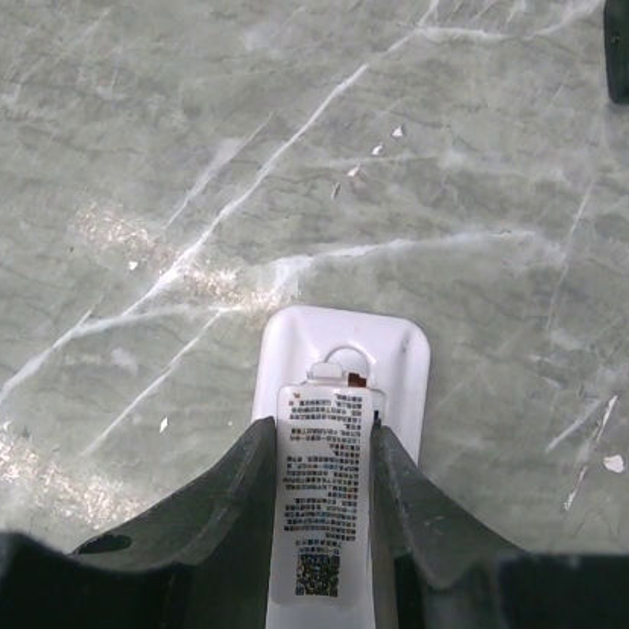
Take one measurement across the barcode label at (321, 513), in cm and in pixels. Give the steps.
Real span ≈ 5.2 cm
Endpoints: (318, 597), (326, 386)
Apparent span = sqrt((326 - 318)^2 + (597 - 386)^2) = 211 px
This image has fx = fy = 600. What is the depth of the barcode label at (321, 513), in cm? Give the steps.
Depth = focal length * real span / apparent span = 600 * 5.2 / 211 = 14.8 cm
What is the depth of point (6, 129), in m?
0.183
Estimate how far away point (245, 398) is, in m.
0.183
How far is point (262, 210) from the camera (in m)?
0.188
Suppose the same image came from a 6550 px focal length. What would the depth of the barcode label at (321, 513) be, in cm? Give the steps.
Depth = focal length * real span / apparent span = 6550 * 5.2 / 211 = 161.4 cm
